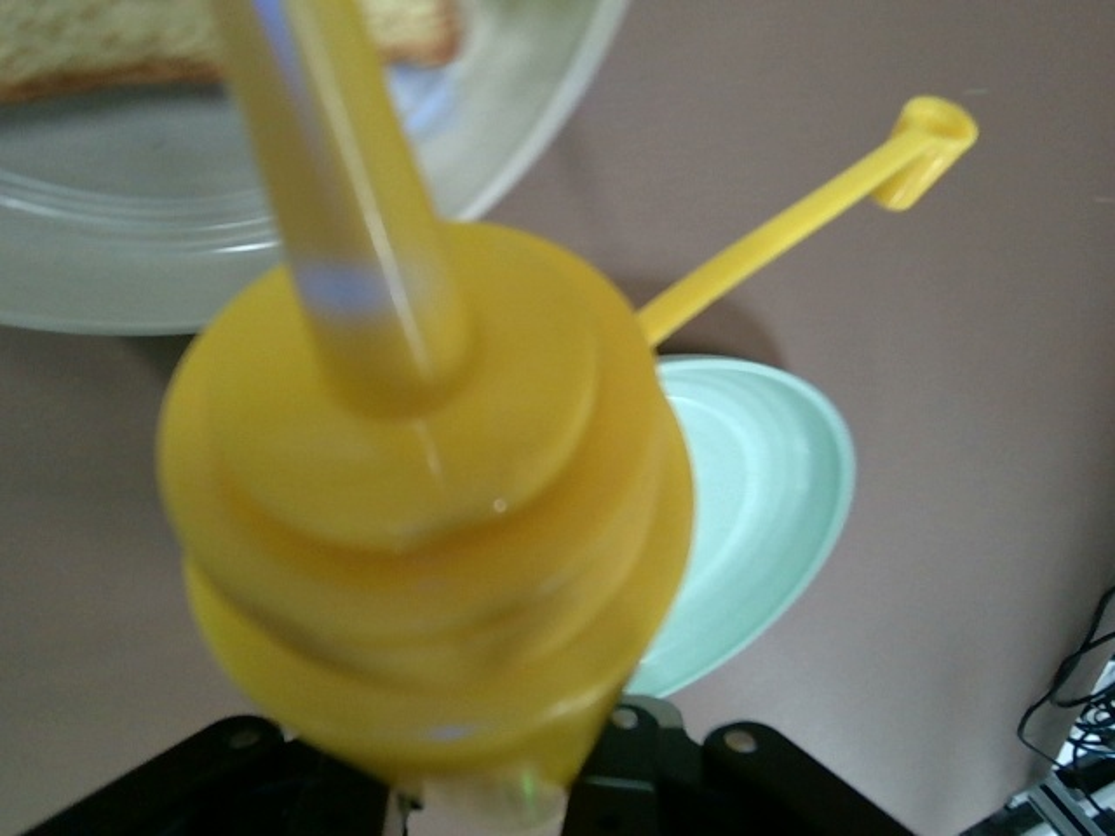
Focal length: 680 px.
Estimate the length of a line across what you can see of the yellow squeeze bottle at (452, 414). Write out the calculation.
Actual span ≈ 6.7 cm
Edges: (173, 379), (681, 443)
Apparent span = √((681 - 173)² + (443 - 379)²) = 512 px
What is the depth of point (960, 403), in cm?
33.0
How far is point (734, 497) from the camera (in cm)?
29.6
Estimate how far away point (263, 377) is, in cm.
7.9
